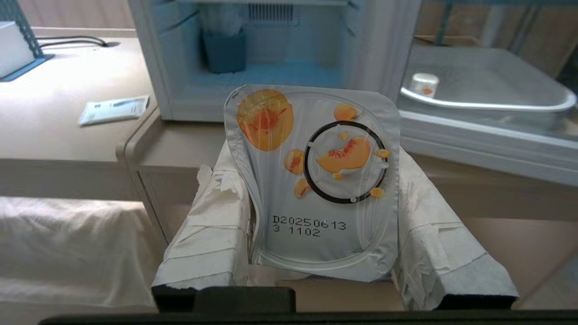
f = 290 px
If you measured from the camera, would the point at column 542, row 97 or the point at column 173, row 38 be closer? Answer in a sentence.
That would be the point at column 173, row 38.
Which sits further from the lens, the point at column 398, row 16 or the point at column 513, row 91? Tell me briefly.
The point at column 513, row 91, I'd say.
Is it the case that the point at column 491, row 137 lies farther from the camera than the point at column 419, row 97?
No
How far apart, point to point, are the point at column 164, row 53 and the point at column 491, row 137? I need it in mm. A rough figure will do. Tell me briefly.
About 520 millimetres, straight-line.
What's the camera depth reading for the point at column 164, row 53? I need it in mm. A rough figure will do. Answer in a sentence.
Its depth is about 486 millimetres.
